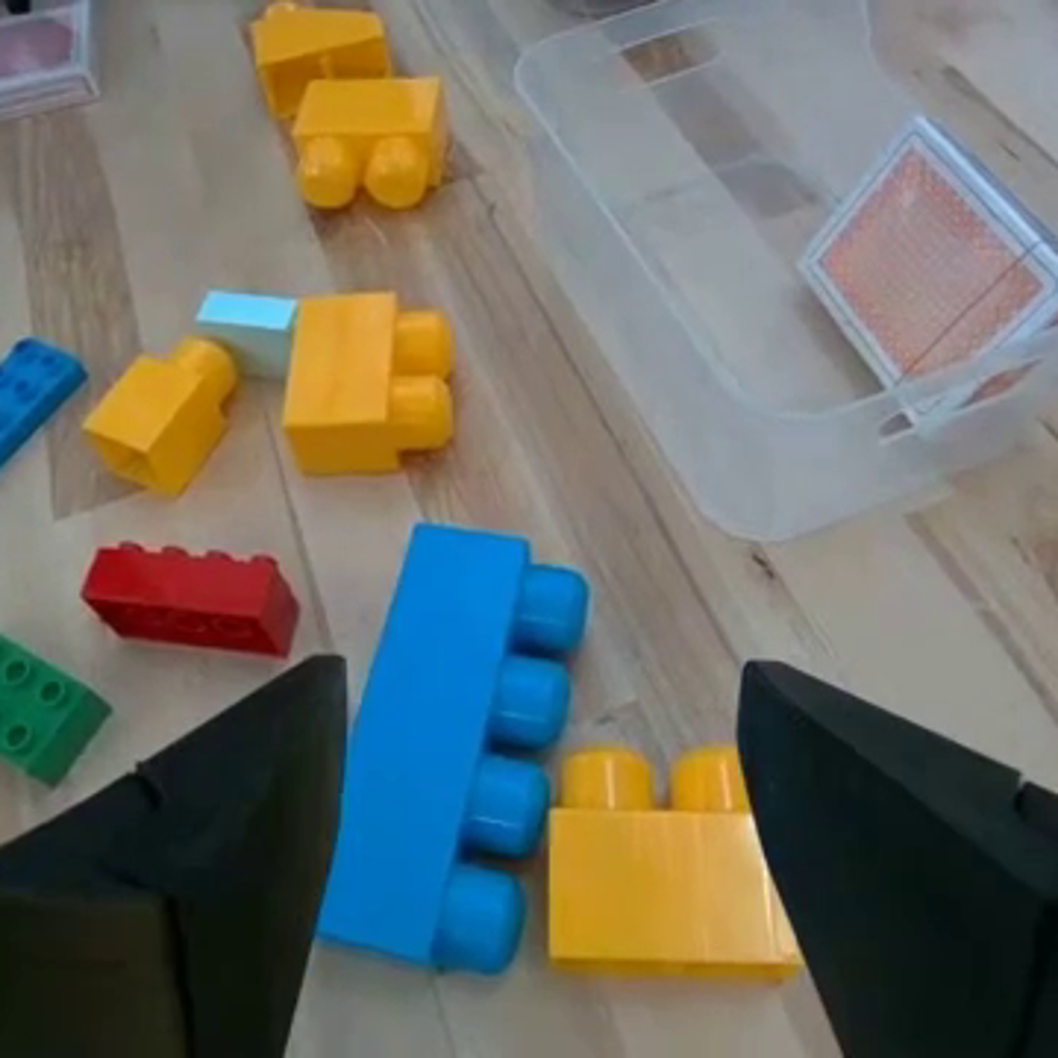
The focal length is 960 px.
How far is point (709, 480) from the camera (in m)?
0.33
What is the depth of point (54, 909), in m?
0.04
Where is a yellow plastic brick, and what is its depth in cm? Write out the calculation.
Location: (662, 894)
Edge pixels: (674, 768), (674, 974)
Size in the image = 974 - 768 = 206 px
True size ≈ 5.5 cm
Depth = focal length * true size / size in the image = 960 * 5.5 / 206 = 25.6 cm
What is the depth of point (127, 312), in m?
0.42
